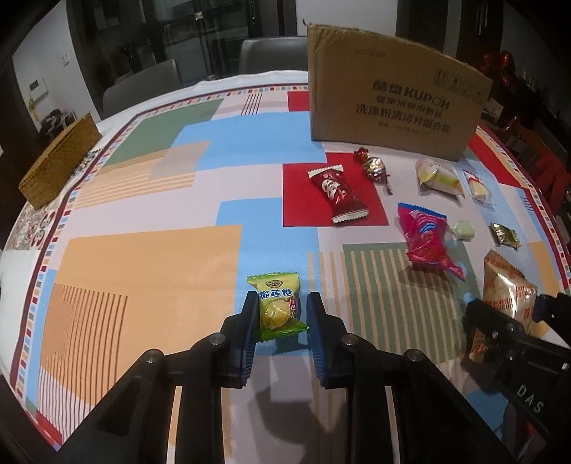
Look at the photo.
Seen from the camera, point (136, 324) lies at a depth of 0.14 metres.
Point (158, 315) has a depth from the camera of 0.15 metres.
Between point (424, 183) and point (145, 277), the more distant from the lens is point (424, 183).
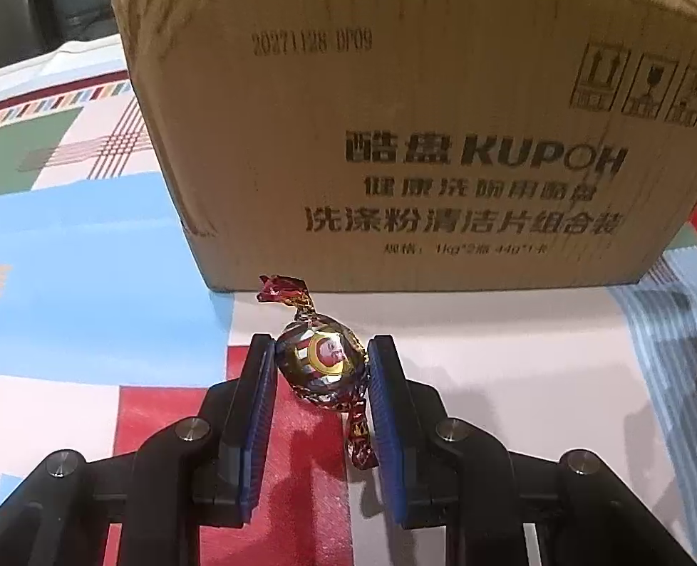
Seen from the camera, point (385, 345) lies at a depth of 0.12 metres.
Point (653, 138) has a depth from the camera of 0.12 metres.
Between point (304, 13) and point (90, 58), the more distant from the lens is point (90, 58).
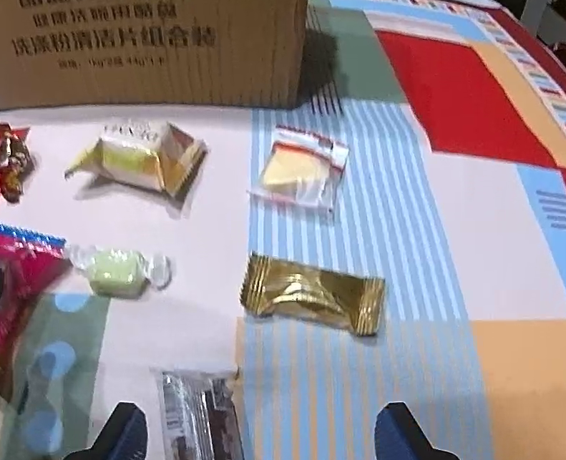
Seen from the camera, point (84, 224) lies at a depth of 0.21 metres.
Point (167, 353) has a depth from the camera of 0.17 metres.
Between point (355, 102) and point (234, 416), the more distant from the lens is point (355, 102).
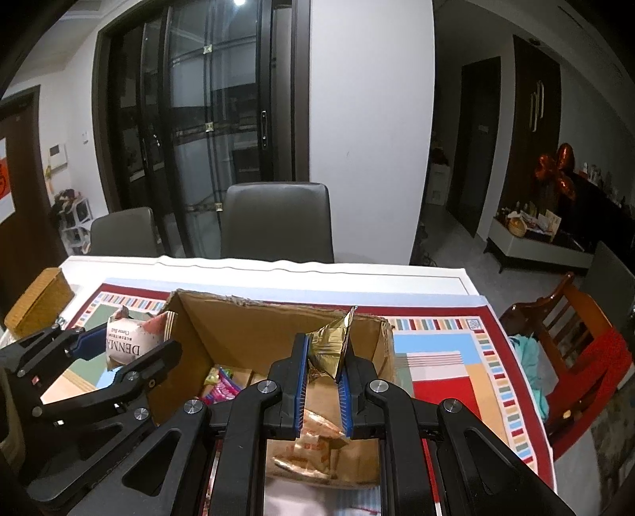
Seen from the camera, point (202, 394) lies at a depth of 0.28 metres.
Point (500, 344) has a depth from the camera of 0.35 metres.
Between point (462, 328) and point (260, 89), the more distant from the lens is point (260, 89).
